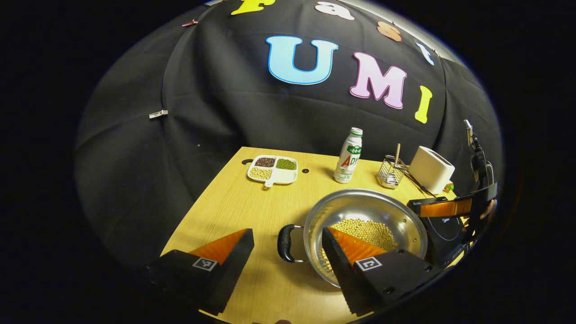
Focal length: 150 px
Q: Depth reading at point <228, 157>?
A: Close to 26.7 in.
Q: Work out which of point <297, 149> and point <205, 255> is closer to the camera.
A: That's point <205, 255>.
Q: I want to know how far point <405, 136> is from point <355, 69>.
A: ~21.8 in
Q: depth of point <351, 143>
A: The depth is 15.6 in.
Q: Camera distance of point <405, 136>?
A: Roughly 26.2 in from the viewpoint.
Q: Quick check: how far is point <205, 255> from point <231, 214>?
A: My estimate is 9.3 in.
